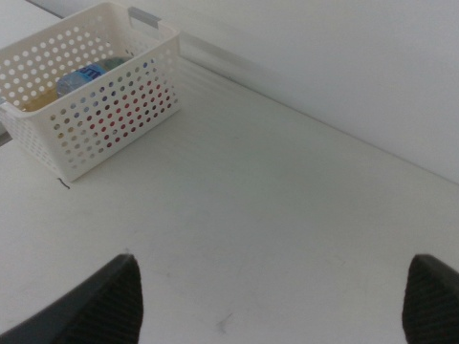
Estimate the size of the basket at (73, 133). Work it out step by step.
True span: about 27.9 cm
Edges: (7, 131), (167, 24)
Span in pixels = sqrt((167 - 7)^2 + (131 - 24)^2) = 192 px
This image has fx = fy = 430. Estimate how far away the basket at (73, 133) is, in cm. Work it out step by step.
Depth = focal length * true span / span in pixels = 430 * 27.9 / 192 = 62.5 cm
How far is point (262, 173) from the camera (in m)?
0.650
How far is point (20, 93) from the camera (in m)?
0.677
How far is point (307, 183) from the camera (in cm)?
63.5
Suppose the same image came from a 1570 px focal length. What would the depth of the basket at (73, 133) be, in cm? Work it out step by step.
Depth = focal length * true span / span in pixels = 1570 * 27.9 / 192 = 228.1 cm
